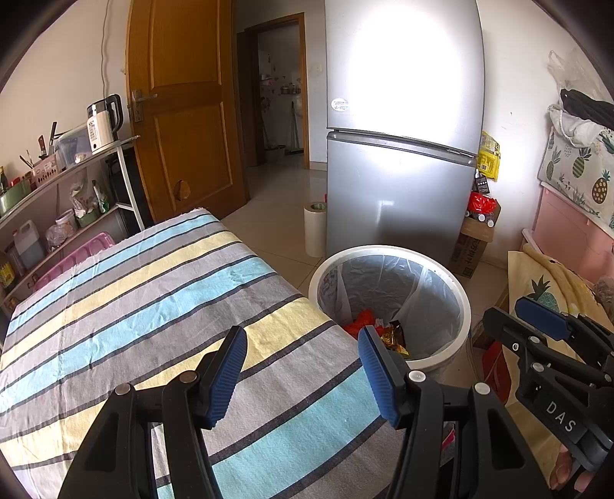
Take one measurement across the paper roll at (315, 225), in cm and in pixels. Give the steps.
True span ≈ 27.7 cm
Opposite edges: (315, 202), (315, 257)
Apparent span = 257 - 202 = 55 px
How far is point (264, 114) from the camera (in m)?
2.764
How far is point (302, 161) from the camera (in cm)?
289.9
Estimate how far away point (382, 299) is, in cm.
45.9
